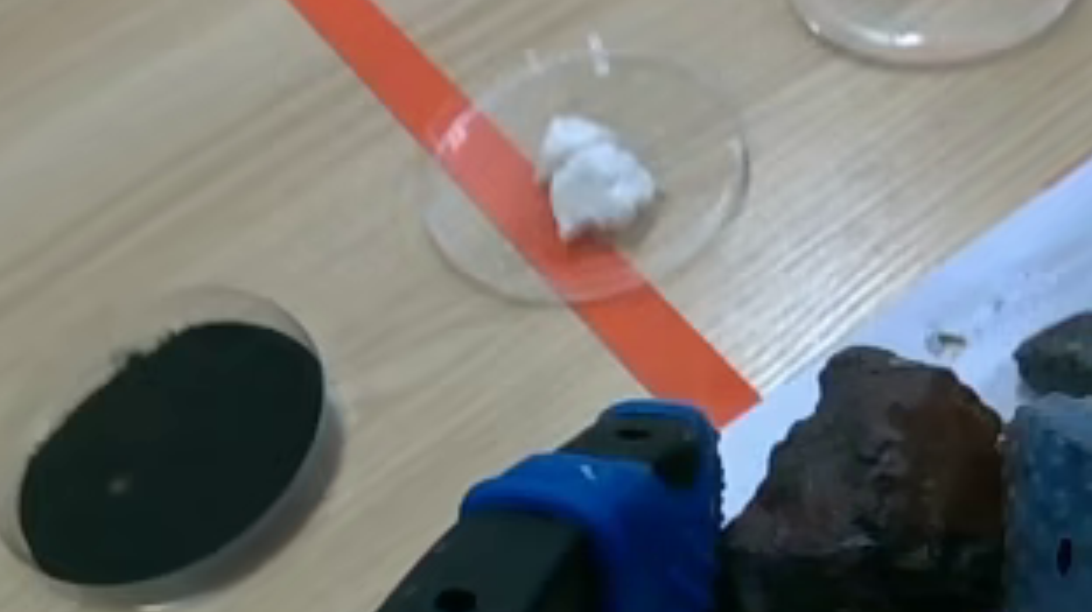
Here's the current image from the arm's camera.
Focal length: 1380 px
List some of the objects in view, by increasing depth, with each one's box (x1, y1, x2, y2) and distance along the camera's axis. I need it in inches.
1. black powder: [18, 322, 326, 588], 13.6 in
2. white cotton piece: [550, 140, 658, 241], 14.2 in
3. white cotton piece: [536, 115, 620, 182], 14.7 in
4. clear petri dish: [416, 45, 749, 304], 14.9 in

